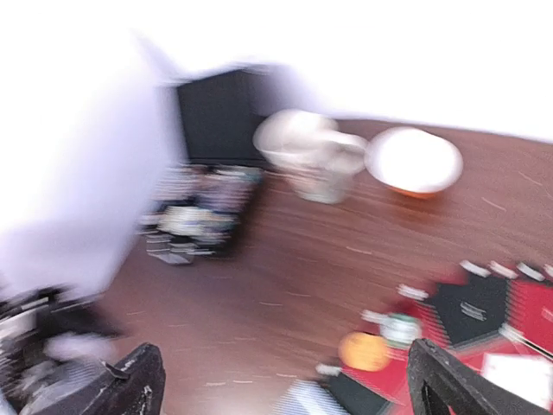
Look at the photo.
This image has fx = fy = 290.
Point 296,163 and point 95,141: which is further from the camera?
=> point 95,141
I need to know which of point 470,321 and point 174,95 is farther from the camera.
=> point 174,95
What distance separates point 440,154 from the camera? Roughly is fine.
=> 40 cm
What distance is there between point 211,323 and point 95,141? Roughly is fine.
=> 57 cm
What's the camera's distance to point 211,323? Roughly is fine.
=> 46 cm
